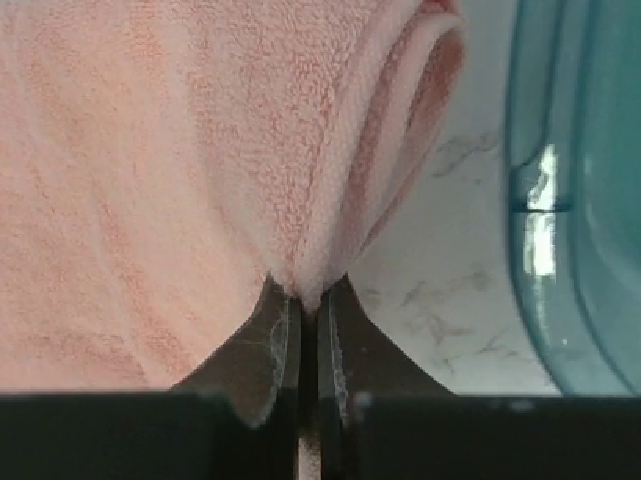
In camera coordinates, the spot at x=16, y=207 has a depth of 266 mm.
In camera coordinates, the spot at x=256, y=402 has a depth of 74 mm.
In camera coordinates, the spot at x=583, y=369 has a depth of 172 mm.
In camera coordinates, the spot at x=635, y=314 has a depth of 243 mm.
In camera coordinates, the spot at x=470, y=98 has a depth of 236 mm.
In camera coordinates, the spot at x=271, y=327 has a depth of 105 mm.
